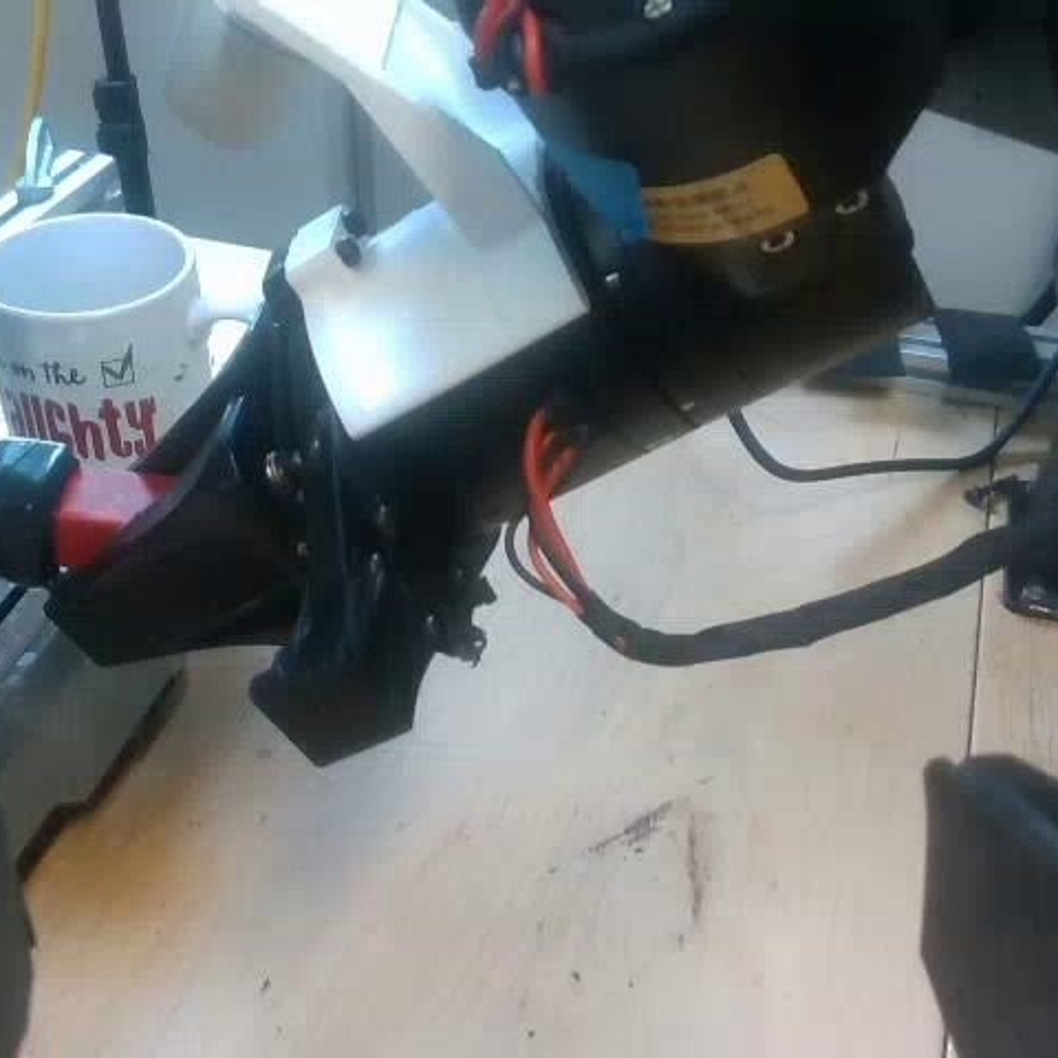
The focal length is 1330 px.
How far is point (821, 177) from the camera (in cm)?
20.2
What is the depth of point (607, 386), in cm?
24.2
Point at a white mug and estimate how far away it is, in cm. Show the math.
Pixel: (95, 318)
Edge pixels: (6, 420), (176, 231)
Size in pixels = sqrt((176 - 6)^2 + (420 - 231)^2) = 254 px
Actual size ≈ 9.6 cm
Distance from the camera = focal length * actual size / size in pixels = 1330 * 9.6 / 254 = 50.3 cm
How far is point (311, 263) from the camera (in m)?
0.251
